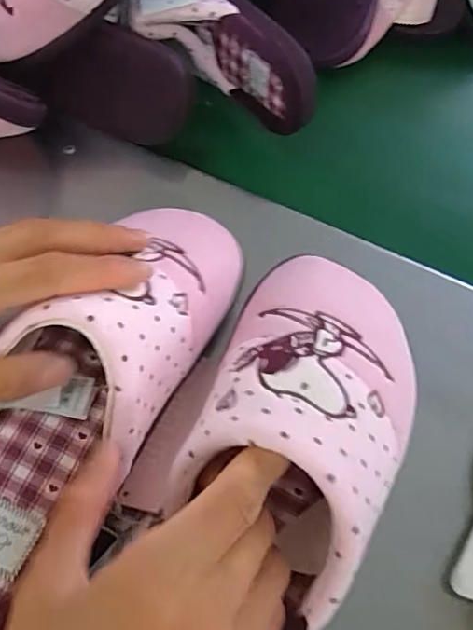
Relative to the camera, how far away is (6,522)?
25.7cm

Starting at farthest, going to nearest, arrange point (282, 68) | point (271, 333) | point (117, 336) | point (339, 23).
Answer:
1. point (339, 23)
2. point (282, 68)
3. point (271, 333)
4. point (117, 336)

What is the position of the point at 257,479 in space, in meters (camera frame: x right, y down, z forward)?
(0.006, 0.062, 0.228)

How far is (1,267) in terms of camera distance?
0.780 ft

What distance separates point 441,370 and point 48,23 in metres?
0.349

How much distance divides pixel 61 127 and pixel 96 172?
0.147 ft

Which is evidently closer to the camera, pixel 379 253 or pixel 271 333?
pixel 271 333

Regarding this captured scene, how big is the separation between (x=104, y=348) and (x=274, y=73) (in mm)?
249

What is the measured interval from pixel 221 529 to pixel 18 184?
0.315 m

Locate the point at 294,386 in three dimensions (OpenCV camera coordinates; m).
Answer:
(0.024, 0.029, 0.257)

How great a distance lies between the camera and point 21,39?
0.340 meters

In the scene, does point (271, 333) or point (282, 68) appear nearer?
point (271, 333)

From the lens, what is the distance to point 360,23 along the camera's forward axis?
1.558 ft

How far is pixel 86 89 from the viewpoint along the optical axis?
1.239ft

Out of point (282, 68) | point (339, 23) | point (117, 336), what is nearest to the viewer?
point (117, 336)

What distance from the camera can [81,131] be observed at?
0.394 m

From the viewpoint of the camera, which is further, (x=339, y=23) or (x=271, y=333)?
(x=339, y=23)

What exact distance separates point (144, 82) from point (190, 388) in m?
0.224

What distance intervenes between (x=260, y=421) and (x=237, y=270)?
0.124 m

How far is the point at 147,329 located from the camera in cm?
26.2

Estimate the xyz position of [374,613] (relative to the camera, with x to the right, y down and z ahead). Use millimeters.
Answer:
(67, 146, 313)

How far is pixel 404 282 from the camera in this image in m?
0.384

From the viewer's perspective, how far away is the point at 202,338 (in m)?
0.312
